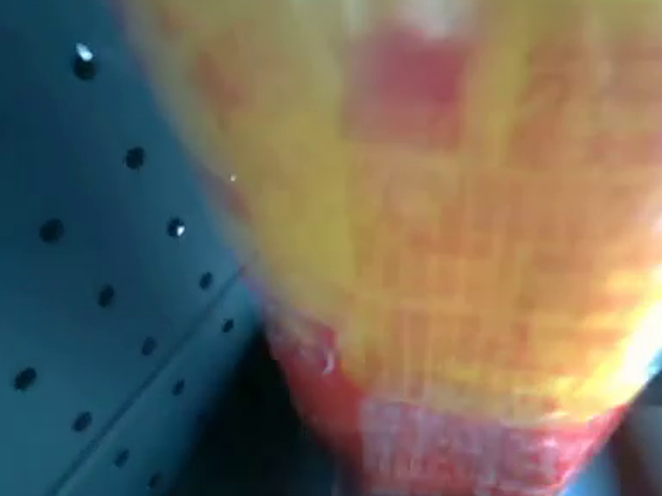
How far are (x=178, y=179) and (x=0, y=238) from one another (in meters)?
0.043

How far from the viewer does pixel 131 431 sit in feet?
0.525

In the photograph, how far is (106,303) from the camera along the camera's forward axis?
13.9 cm

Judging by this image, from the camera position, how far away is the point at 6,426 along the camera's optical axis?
0.125m

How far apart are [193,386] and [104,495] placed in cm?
3.7

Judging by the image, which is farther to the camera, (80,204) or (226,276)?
(226,276)

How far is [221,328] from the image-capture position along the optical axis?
0.591 feet

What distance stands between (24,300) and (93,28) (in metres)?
0.056

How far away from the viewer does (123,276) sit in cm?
13.9

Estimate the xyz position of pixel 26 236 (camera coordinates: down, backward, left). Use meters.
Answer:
(-0.002, -0.117, 0.059)

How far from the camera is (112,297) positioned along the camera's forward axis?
13.9 centimetres

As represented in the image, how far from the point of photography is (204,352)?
177 mm

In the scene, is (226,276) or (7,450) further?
(226,276)

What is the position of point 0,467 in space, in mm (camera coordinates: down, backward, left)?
(47, -127, 70)

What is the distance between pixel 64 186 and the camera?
4.74 inches

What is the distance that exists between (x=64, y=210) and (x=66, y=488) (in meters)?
0.072

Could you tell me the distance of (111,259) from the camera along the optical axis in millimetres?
135

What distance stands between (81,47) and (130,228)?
0.041 m

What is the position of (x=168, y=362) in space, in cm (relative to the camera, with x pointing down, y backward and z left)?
(3.2, -16.3, 4.5)

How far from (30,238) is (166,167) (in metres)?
0.035
